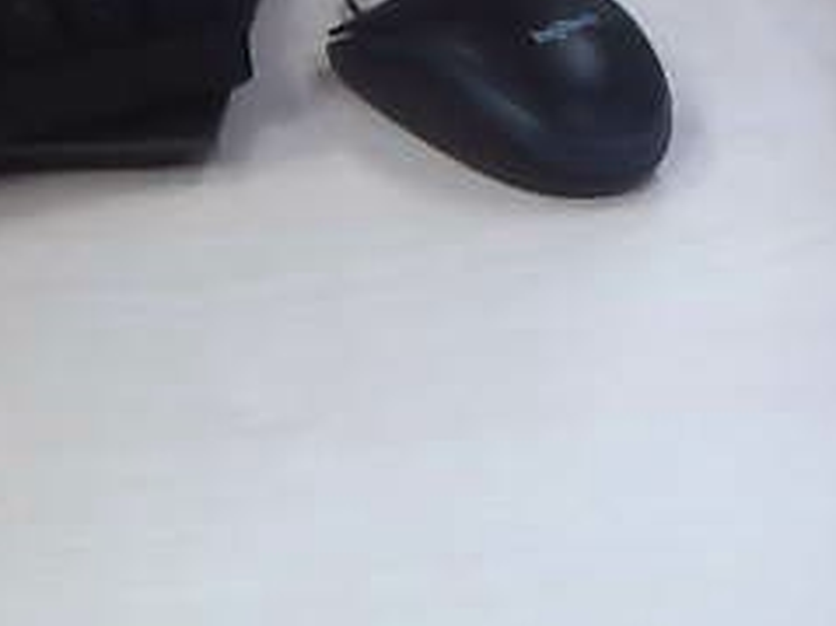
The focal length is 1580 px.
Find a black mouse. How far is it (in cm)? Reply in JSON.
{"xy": [519, 71], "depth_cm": 40.0}
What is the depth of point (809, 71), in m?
0.452
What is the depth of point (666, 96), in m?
0.406
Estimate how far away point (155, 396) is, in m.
0.344
